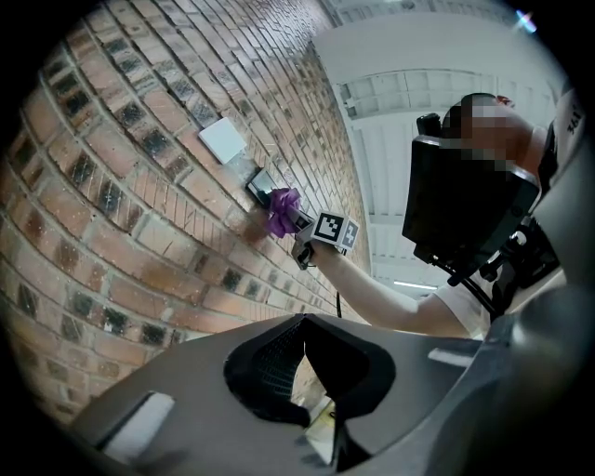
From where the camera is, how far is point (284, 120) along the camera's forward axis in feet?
1.30

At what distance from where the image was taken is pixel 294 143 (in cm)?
45.4

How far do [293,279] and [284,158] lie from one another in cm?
43.7

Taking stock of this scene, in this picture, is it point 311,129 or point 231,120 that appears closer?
point 231,120

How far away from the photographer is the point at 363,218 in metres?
1.53

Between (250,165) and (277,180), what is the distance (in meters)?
0.10

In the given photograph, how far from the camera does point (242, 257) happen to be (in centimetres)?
34.0

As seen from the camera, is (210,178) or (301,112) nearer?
(210,178)

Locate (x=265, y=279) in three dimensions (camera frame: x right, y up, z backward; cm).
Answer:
(-10.1, -12.8, -41.1)

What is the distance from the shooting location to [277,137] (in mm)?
388

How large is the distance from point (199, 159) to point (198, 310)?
0.32 m

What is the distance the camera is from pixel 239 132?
286mm

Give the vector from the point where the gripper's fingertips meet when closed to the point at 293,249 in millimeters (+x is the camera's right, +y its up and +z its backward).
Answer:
(-21, 22, -244)

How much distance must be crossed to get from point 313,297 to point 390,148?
5.225 feet

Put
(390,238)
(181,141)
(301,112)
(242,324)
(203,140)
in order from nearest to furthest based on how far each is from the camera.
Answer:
(181,141) < (203,140) < (242,324) < (301,112) < (390,238)

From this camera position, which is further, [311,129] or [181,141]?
[311,129]

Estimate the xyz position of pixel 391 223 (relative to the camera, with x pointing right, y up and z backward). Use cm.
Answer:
(133.1, 19.8, -178.5)

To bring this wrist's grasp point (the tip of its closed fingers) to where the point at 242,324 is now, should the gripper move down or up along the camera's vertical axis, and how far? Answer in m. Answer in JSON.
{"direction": "down", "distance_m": 0.196}

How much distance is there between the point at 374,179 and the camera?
1537 millimetres

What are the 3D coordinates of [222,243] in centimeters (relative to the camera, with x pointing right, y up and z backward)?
(-17.1, -1.3, -29.5)

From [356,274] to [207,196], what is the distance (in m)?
0.35

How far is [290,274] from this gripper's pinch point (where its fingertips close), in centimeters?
41.1

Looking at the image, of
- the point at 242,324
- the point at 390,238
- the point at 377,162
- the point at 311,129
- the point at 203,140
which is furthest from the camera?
the point at 390,238

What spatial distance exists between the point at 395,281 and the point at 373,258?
0.99 meters

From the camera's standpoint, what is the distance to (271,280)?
1.419ft

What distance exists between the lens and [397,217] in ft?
5.82

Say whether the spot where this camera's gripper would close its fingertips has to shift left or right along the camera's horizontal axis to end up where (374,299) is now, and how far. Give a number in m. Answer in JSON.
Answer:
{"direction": "right", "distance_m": 0.139}
